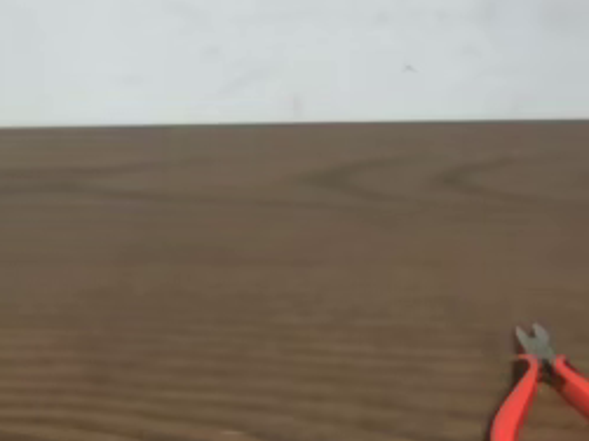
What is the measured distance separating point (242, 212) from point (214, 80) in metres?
0.158

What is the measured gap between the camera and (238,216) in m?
0.498

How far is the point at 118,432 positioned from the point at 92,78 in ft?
1.210

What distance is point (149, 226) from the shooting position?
496 mm

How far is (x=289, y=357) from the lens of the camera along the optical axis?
374 mm

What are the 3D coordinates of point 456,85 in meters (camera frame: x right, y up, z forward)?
(0.126, 0.105, 0.597)

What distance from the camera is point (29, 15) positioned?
60.5 cm

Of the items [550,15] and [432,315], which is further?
[550,15]

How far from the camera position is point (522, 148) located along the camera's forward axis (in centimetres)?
56.4

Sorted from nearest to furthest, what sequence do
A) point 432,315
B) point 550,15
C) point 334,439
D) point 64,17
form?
point 334,439 < point 432,315 < point 550,15 < point 64,17

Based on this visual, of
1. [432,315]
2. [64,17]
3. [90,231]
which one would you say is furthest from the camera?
[64,17]

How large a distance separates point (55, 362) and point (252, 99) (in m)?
0.305

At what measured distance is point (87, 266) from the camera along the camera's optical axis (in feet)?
1.501

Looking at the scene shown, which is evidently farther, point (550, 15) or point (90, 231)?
point (550, 15)

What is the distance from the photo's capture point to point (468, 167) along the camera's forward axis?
0.542 m

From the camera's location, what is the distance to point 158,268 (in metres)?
0.453

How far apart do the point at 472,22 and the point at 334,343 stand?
305mm

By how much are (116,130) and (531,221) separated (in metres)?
0.344

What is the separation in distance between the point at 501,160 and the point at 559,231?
100mm

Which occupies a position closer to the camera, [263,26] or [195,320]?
[195,320]

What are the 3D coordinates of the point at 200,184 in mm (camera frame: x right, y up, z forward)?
(-67, 26, 545)

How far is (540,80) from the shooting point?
1.931 ft

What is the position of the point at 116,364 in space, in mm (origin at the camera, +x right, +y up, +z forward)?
(-88, -72, 377)
